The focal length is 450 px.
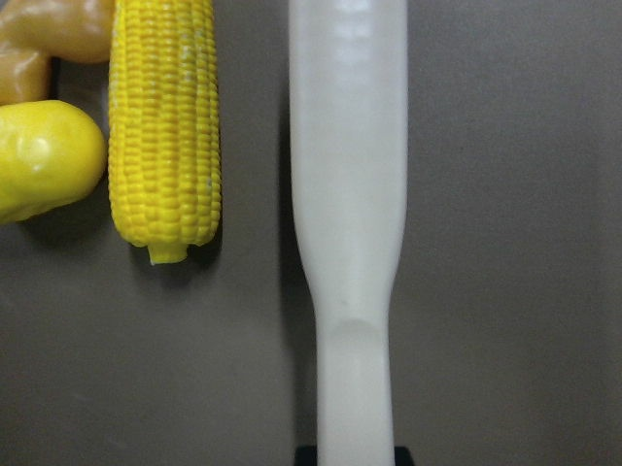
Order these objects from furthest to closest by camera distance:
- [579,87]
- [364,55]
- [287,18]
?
1. [287,18]
2. [579,87]
3. [364,55]

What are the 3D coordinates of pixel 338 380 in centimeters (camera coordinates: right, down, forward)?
(0.8, 4.4, 13.4)

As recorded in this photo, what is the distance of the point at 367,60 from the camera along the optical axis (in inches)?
5.28

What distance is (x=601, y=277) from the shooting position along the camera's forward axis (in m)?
0.211

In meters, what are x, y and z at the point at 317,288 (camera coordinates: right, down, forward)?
(0.002, 0.018, 0.138)

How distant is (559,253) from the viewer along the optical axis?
0.214 m

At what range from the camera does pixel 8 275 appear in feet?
0.877

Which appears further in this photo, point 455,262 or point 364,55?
point 455,262

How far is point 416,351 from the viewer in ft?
0.744

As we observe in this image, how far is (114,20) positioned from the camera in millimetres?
206

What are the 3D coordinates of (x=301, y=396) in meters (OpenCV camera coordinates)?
(-0.006, 0.087, 0.237)

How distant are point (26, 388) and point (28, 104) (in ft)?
0.547

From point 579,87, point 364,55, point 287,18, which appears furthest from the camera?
point 287,18

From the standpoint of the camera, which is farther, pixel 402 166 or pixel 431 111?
pixel 431 111

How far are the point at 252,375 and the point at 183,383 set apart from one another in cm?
4.1

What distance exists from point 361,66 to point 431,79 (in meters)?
0.103

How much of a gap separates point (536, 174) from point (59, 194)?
230 mm

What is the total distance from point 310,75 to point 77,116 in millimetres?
142

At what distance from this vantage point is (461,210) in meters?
0.222

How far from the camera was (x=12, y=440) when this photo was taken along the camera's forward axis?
0.269 m

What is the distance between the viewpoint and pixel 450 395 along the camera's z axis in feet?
0.736

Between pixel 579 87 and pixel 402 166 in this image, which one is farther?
pixel 579 87

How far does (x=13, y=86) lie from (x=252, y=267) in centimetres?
15.2
